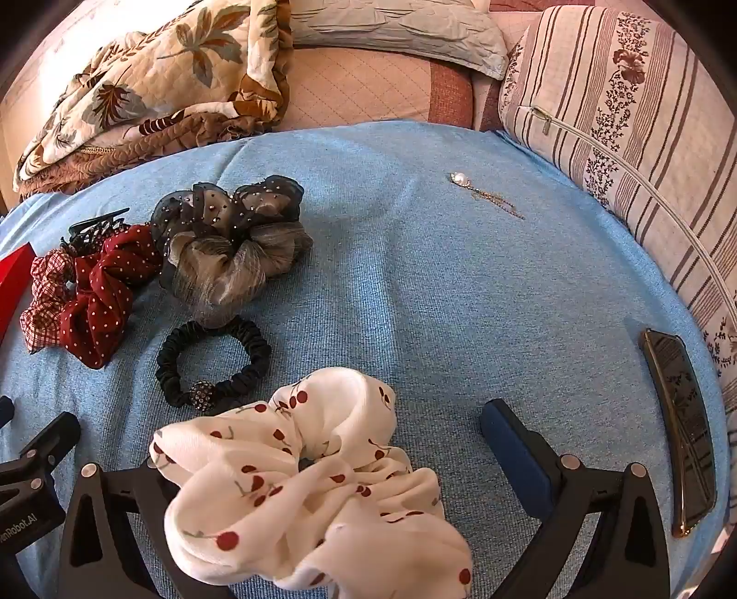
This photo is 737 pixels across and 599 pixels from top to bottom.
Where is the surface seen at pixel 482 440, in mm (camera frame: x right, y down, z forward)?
(49, 50, 100)

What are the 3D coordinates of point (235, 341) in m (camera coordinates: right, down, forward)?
(-0.062, 0.011, 0.127)

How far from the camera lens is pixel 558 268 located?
17.3 cm

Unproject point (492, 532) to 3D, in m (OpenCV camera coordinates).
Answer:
(0.048, 0.081, 0.076)

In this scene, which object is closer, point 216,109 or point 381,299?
point 381,299

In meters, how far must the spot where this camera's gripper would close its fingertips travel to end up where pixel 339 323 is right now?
0.037

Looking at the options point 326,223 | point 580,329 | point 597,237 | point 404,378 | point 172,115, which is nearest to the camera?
point 404,378

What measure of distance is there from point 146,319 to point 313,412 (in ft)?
0.414

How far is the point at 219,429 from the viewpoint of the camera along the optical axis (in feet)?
0.213

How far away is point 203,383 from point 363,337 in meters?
0.075

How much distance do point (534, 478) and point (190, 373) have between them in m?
0.143

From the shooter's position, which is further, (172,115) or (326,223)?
(172,115)

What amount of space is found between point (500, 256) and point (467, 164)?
170 millimetres

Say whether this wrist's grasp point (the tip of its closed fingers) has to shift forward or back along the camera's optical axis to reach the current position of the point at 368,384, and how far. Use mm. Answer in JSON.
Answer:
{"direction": "back", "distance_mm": 50}

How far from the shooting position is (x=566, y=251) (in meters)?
0.189

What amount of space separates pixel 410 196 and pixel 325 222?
0.077 m

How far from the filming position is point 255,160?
262 millimetres

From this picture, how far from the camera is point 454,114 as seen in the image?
1.306 feet

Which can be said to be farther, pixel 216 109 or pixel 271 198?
pixel 216 109

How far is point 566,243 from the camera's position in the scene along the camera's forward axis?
196 mm

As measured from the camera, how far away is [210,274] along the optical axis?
0.118 m

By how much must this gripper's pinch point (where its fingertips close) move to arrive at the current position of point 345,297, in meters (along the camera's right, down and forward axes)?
(-0.011, -0.047, 0.016)

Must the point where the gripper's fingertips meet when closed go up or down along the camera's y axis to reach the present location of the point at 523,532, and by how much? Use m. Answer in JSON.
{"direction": "down", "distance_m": 0.048}

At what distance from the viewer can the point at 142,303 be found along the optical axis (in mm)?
136

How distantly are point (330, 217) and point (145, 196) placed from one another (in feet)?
0.768

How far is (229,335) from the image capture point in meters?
0.129

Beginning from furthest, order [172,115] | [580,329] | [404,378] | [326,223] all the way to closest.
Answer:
[172,115] → [326,223] → [580,329] → [404,378]
